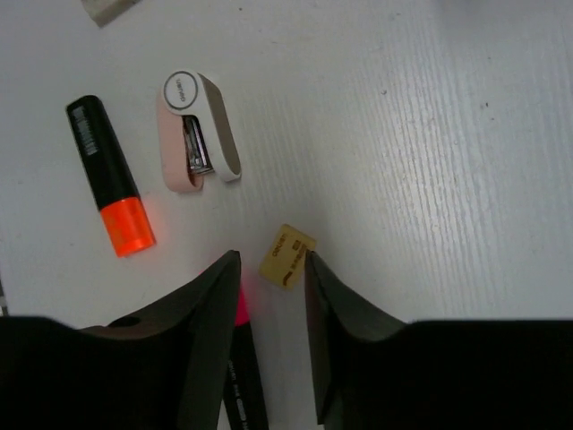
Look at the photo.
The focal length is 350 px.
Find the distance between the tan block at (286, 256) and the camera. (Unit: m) 0.201
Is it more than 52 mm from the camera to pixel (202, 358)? Yep
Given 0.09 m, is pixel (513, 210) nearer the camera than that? Nope
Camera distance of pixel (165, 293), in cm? 23.1
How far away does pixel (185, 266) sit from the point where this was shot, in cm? 22.7
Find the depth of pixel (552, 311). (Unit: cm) 18.6
